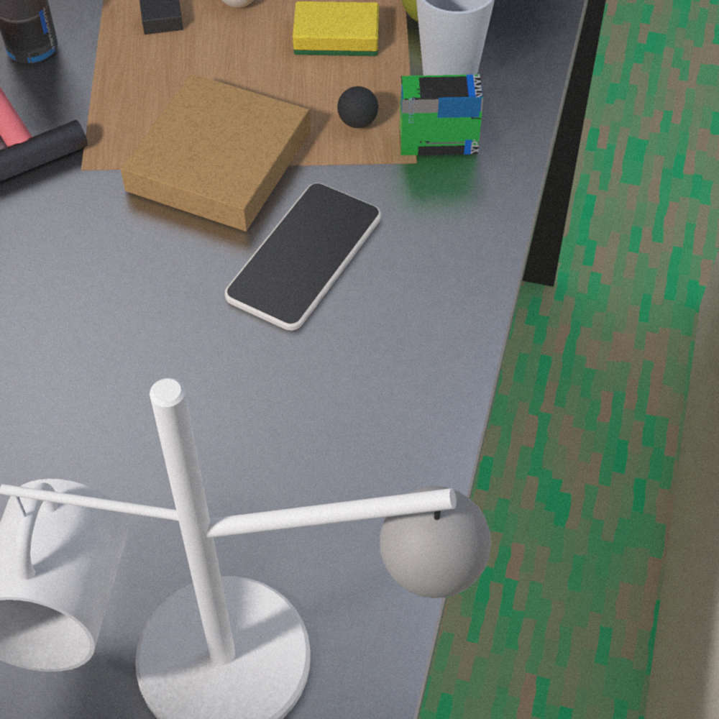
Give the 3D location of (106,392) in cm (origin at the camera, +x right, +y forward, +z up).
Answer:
(-21.1, 112.0, -2.8)

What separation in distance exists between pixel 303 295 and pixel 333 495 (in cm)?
19.9

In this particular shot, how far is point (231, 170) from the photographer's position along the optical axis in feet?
4.02

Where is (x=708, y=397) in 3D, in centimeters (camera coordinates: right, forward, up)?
(49.8, 191.2, -5.4)

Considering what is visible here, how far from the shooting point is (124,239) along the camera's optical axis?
3.999 feet

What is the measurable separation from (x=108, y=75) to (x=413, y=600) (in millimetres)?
646

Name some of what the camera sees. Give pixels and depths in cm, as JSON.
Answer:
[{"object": "box", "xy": [440, 114], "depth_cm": 123.5}, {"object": "sponge", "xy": [336, 29], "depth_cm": 134.7}]

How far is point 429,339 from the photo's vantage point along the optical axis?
115.1 cm

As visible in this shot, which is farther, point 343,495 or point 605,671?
point 605,671

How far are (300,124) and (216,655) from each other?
0.53 metres

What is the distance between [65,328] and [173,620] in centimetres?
30.4

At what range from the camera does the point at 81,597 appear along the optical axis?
0.85 m

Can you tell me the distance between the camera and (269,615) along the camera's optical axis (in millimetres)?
986

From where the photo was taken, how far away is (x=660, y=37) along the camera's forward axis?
273.0 centimetres

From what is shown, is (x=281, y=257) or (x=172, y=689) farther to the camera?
(x=281, y=257)

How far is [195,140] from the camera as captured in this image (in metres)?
1.25

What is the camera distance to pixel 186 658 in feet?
3.17

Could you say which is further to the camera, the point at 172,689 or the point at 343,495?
the point at 343,495
